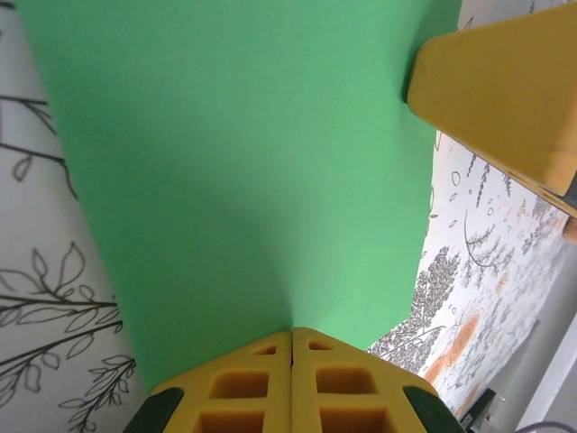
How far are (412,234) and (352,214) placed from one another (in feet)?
0.130

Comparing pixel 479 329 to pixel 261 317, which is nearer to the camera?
pixel 261 317

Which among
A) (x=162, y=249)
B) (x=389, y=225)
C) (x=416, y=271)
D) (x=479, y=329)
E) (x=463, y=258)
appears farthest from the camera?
(x=479, y=329)

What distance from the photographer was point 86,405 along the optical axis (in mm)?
60

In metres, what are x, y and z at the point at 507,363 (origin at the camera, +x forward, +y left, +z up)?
(0.488, -0.309, -0.203)

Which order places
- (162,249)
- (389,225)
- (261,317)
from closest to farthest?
(162,249)
(261,317)
(389,225)

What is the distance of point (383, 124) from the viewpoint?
0.284 ft

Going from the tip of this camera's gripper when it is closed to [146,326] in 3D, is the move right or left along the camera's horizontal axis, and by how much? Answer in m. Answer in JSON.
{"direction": "left", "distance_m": 0.026}

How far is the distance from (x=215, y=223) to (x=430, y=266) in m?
0.111

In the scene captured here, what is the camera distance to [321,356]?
75 millimetres

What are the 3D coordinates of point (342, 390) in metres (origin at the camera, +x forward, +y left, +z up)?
(0.073, -0.012, -0.036)

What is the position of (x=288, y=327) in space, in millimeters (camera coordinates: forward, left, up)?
(90, -1, -28)

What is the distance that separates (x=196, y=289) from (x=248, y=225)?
15 mm

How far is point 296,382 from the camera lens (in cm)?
6.5

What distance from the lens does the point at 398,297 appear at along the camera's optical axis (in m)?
0.132

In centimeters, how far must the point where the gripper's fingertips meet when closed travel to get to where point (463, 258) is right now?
11.6

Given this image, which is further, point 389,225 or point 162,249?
point 389,225

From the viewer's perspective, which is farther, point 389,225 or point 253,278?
point 389,225

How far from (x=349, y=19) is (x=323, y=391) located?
0.074 metres

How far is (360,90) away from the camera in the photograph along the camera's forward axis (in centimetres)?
7.6

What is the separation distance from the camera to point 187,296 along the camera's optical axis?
0.213 ft

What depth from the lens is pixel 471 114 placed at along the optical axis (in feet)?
0.245

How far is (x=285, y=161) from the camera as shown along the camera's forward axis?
69 mm

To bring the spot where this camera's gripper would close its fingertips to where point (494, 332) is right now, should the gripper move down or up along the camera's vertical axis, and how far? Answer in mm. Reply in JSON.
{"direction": "down", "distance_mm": 68}

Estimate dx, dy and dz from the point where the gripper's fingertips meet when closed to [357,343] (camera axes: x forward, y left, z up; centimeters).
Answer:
(2.8, -2.3, -0.9)

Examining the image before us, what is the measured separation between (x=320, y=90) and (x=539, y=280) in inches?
17.11
